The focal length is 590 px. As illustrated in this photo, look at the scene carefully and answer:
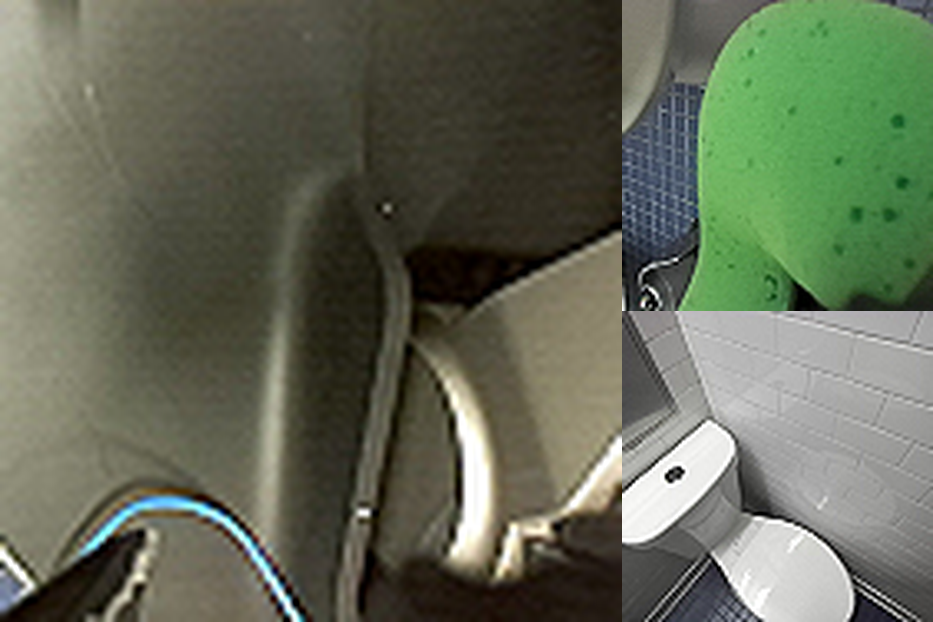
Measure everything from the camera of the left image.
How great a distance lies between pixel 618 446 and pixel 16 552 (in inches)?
9.17

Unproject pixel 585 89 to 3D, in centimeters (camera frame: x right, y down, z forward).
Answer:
(14.8, -12.1, 35.5)

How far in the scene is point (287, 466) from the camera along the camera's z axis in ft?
0.895

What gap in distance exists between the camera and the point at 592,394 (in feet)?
0.652

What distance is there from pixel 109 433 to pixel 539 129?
0.277 m

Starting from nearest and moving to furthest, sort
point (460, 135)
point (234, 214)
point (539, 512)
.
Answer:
point (539, 512), point (234, 214), point (460, 135)

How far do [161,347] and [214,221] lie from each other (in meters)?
0.058

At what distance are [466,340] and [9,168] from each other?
0.186 meters

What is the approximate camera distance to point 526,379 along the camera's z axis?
21.4 cm

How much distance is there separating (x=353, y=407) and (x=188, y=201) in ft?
0.361

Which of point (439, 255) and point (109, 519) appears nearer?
point (109, 519)

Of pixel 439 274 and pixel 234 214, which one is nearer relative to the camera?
pixel 234 214

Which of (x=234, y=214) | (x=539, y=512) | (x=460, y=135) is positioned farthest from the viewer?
(x=460, y=135)

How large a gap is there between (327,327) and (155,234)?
0.082m

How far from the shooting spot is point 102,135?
0.741 ft

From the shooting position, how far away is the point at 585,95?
1.167 feet

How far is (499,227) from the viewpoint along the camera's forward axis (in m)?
0.346

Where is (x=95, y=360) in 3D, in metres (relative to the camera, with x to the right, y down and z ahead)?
(-0.091, 0.021, 0.239)

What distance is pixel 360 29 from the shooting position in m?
0.260

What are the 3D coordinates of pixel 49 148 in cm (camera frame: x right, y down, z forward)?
(-10.1, -6.3, 21.9)

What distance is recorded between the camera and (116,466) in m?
0.251

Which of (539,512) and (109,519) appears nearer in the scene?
(539,512)

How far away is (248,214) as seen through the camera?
0.829ft
